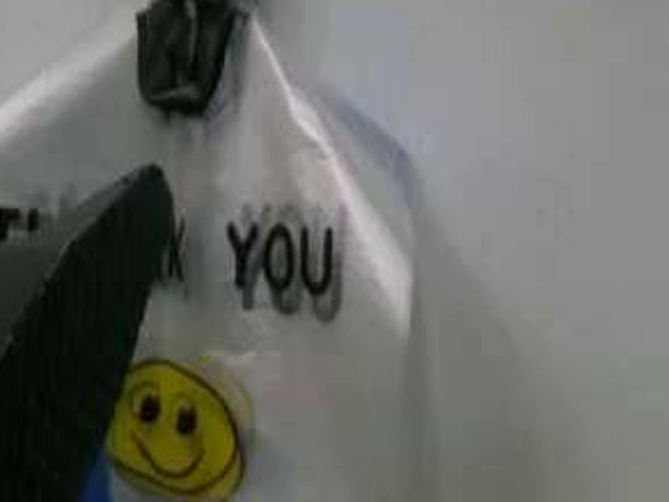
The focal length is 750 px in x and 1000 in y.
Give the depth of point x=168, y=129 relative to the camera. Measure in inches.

19.0

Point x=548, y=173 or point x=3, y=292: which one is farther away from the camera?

point x=548, y=173

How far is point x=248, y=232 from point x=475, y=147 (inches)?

5.9

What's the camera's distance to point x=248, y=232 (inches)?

18.2

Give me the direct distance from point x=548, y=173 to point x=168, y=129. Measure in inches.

9.6

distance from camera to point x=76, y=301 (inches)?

3.8

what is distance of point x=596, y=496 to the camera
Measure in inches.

18.4

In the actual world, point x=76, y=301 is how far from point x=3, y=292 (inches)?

0.4

